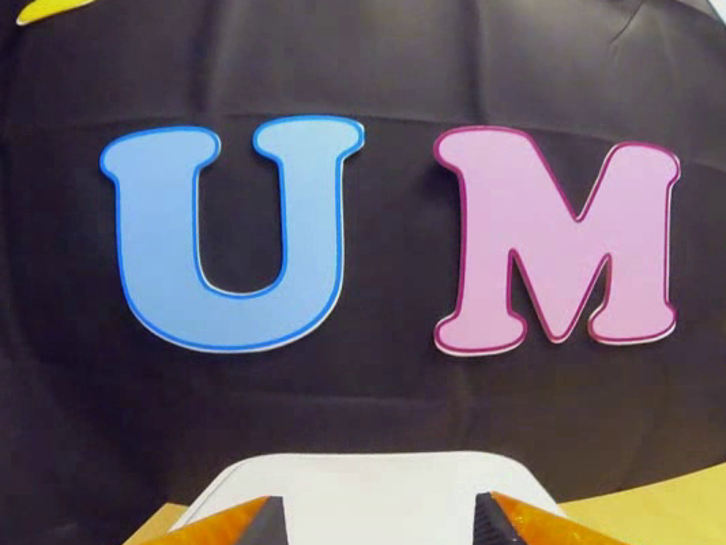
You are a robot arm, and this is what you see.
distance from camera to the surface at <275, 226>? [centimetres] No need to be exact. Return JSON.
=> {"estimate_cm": 49}
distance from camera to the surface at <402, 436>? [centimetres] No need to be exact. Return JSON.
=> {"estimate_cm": 54}
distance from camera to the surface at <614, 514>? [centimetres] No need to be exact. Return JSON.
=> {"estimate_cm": 51}
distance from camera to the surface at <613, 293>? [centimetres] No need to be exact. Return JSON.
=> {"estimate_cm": 51}
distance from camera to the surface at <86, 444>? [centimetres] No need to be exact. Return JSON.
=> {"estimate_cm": 53}
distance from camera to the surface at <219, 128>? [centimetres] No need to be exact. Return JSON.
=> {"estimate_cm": 47}
